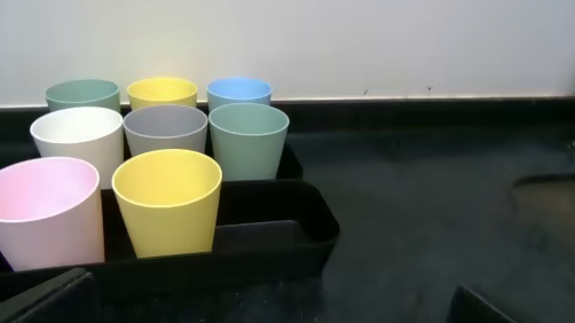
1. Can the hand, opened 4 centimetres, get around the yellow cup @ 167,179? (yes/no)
no
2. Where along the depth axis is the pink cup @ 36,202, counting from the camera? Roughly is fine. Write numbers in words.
twenty-seven centimetres
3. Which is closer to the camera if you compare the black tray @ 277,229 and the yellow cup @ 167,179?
the yellow cup
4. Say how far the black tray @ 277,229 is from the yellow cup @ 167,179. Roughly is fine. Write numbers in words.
eleven centimetres
